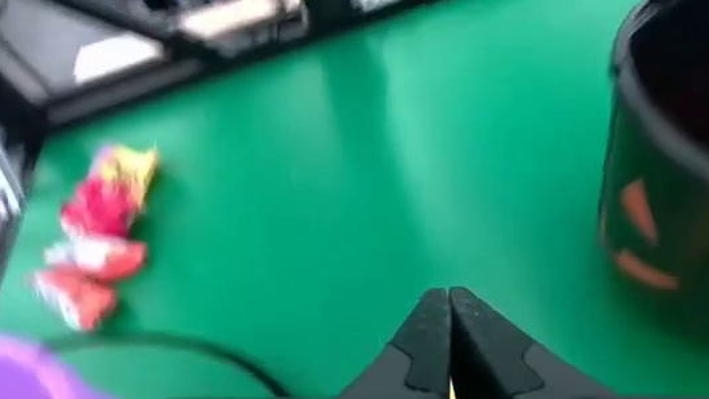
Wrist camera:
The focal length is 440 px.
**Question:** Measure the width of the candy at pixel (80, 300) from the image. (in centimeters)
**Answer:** 3.1 cm

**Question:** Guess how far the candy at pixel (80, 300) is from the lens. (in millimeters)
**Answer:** 314 mm

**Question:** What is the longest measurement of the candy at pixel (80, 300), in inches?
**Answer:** 2.5 in

